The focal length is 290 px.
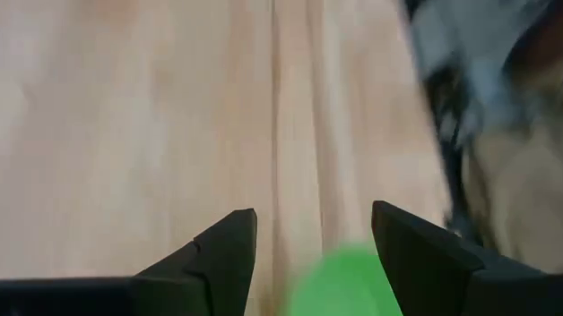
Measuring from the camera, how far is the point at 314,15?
1.328ft

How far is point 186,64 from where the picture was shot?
28.5 centimetres

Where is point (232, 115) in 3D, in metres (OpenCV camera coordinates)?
(-0.047, -0.041, 0.282)

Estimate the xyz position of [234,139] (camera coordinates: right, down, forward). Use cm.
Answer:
(-4.4, -1.8, 27.3)

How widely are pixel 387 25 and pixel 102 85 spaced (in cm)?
43.3

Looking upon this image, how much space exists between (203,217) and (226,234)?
0.16 meters

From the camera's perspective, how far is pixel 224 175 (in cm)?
25.4

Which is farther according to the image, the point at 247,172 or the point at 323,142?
the point at 323,142

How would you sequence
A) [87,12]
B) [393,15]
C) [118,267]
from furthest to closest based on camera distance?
[393,15] → [87,12] → [118,267]

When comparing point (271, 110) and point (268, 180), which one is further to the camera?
point (271, 110)

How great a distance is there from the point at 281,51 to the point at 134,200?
234mm

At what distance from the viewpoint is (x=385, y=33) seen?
46.6cm

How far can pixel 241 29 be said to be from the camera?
1.097 feet

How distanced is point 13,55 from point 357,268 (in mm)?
314

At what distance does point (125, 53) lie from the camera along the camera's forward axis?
0.860 ft

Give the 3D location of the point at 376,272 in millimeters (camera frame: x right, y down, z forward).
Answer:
(80, 96, 240)

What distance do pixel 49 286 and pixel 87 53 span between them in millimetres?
273

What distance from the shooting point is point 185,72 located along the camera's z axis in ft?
0.92

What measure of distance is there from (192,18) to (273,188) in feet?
0.67

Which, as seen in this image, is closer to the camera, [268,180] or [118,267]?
[118,267]

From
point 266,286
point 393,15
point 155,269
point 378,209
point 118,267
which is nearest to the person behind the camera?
point 155,269

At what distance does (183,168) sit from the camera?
24.1cm

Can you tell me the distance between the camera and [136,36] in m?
0.27
